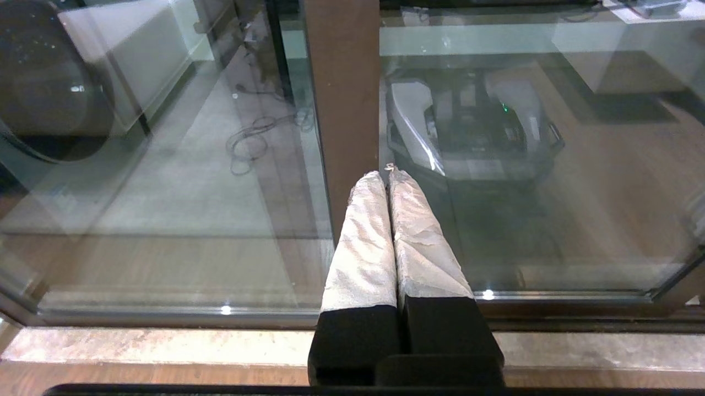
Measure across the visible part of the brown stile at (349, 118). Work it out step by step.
Actual size ≈ 8.2 cm
Endpoints: (317, 122), (378, 115)
Apparent size = √((378 − 317)² + (122 − 115)²) = 61 px
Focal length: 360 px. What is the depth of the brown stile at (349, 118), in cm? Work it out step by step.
Distance = focal length × actual size / apparent size = 360 × 8.2 / 61 = 48.4 cm
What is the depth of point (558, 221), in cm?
71.5
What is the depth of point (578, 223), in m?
0.716
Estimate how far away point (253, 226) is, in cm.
71.4
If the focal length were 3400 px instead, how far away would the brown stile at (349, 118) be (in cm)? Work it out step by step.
Distance = focal length × actual size / apparent size = 3400 × 8.2 / 61 = 457.0 cm
